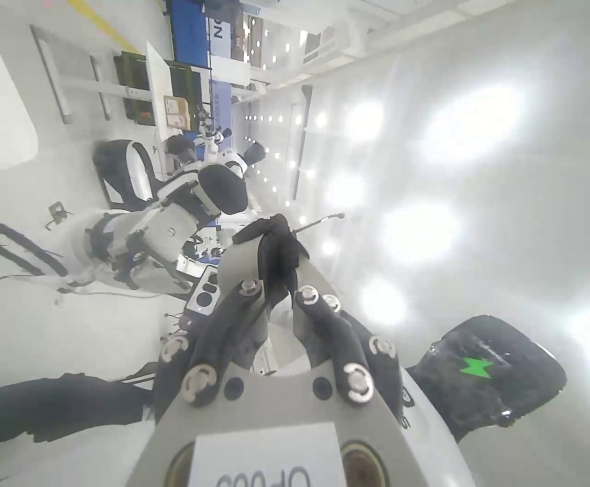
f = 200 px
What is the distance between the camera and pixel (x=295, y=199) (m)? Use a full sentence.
Pixel (x=295, y=199) is at a depth of 6.964 m.
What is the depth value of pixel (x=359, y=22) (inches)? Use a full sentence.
The range from the camera to pixel (x=359, y=22) is 170.6 in.
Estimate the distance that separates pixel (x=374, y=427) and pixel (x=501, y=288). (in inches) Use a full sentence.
Taking depth into account, pixel (x=374, y=427) and pixel (x=501, y=288) are 178.6 in apart.
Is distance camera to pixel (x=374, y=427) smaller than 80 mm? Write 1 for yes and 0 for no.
1
